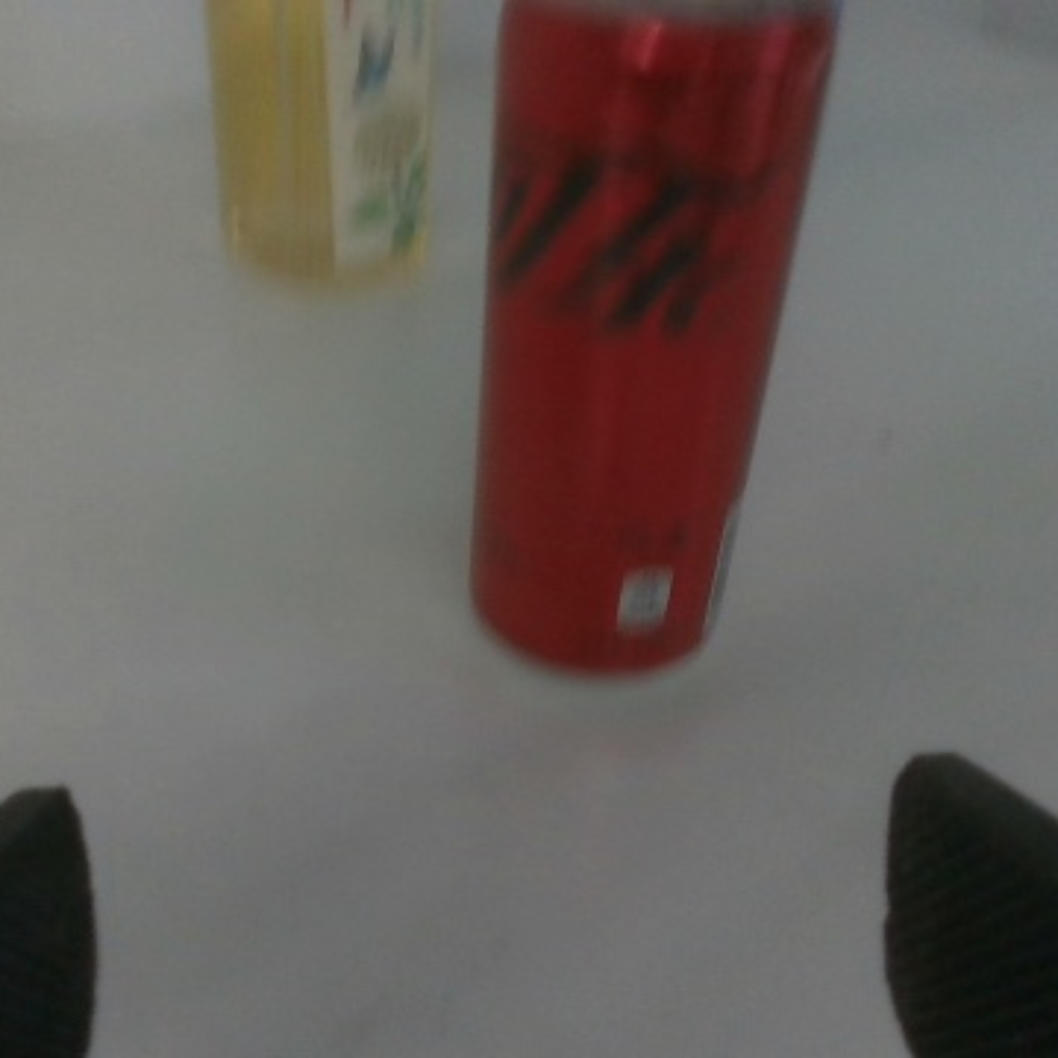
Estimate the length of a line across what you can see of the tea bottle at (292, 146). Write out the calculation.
Actual size ≈ 7.0 cm
Opposite edges: (216, 146), (430, 146)
Size in the image = 430 − 216 = 214 px
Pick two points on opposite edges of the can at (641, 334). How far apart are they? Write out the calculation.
Actual size ≈ 5.2 cm
Opposite edges: (486, 326), (773, 341)
Size in the image = √((773 − 486)² + (341 − 326)²) = 287 px
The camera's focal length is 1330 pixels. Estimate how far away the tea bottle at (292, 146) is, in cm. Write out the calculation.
Distance = focal length × actual size ÷ size in the image = 1330 × 7.0 ÷ 214 = 43.5 cm
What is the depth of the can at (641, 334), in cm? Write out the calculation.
Distance = focal length × actual size ÷ size in the image = 1330 × 5.2 ÷ 287 = 24.1 cm
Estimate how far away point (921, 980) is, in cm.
11.1
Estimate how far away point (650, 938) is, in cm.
23.6
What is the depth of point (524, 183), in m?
0.221
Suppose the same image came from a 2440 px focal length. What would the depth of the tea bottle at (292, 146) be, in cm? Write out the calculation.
Distance = focal length × actual size ÷ size in the image = 2440 × 7.0 ÷ 214 = 79.8 cm
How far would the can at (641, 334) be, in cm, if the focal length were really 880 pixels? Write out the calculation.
Distance = focal length × actual size ÷ size in the image = 880 × 5.2 ÷ 287 = 15.9 cm
